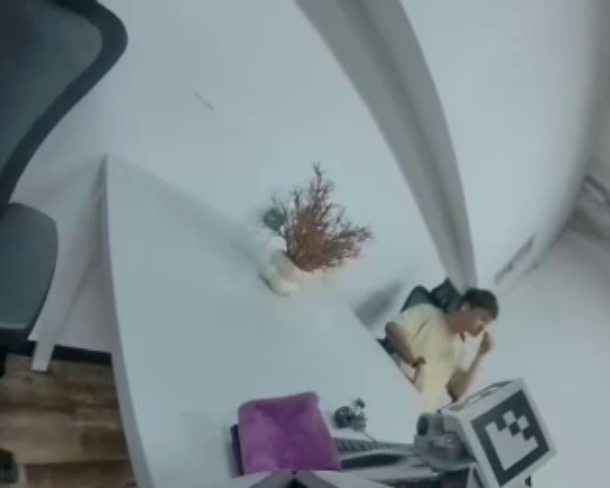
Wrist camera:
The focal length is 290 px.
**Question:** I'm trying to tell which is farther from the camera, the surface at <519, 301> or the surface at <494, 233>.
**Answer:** the surface at <519, 301>

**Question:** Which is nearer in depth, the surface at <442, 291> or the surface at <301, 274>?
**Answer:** the surface at <301, 274>

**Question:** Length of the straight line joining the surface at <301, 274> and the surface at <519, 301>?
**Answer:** 3.17 m

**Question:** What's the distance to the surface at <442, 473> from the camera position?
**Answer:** 0.15 m

